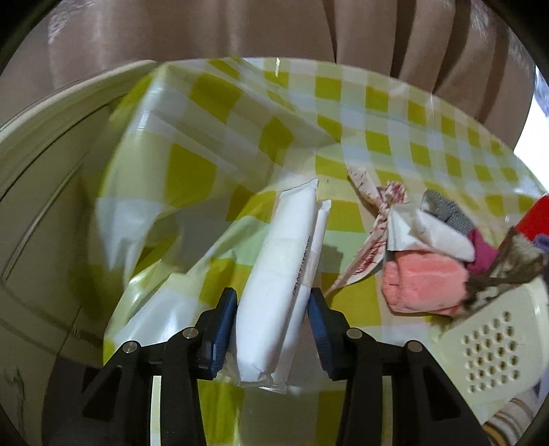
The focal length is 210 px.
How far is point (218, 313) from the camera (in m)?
0.088
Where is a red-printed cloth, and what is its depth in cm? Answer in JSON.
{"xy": [370, 254], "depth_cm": 18.6}
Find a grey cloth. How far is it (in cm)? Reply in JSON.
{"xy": [435, 203], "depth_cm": 21.0}
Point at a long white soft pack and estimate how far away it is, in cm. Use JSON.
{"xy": [266, 305], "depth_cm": 9.5}
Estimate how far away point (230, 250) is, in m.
0.206
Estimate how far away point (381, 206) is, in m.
0.204
